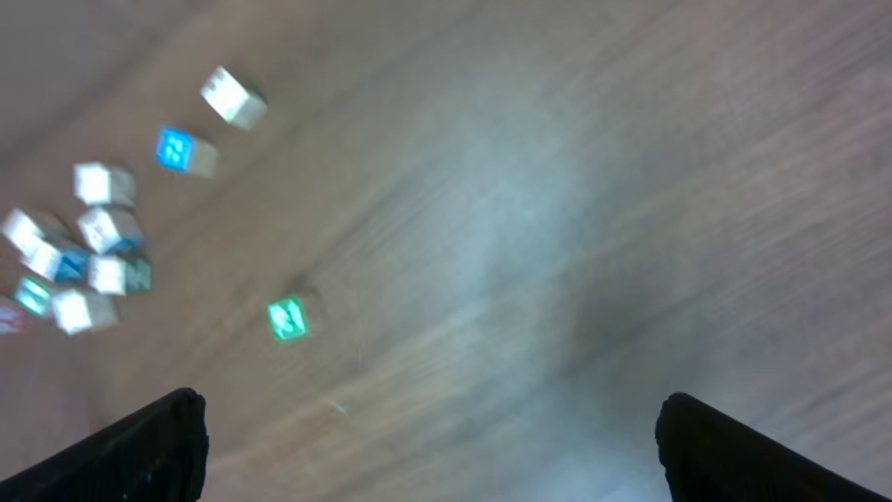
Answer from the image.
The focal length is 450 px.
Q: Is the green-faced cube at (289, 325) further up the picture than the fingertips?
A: Yes
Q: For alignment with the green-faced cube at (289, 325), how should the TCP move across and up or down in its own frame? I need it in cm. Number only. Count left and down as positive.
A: 12.4, 13.5
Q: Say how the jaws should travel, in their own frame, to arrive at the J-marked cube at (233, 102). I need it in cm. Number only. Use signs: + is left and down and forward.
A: 17.6, -2.7, 31.8
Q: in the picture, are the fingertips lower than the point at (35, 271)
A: Yes
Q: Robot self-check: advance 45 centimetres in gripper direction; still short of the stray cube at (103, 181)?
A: No
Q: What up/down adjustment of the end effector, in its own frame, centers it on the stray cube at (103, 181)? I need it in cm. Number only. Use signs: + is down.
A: 4.2
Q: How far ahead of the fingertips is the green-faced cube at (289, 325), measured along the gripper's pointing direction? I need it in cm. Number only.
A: 23.1
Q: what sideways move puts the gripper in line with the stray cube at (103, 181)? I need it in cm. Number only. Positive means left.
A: 30.9
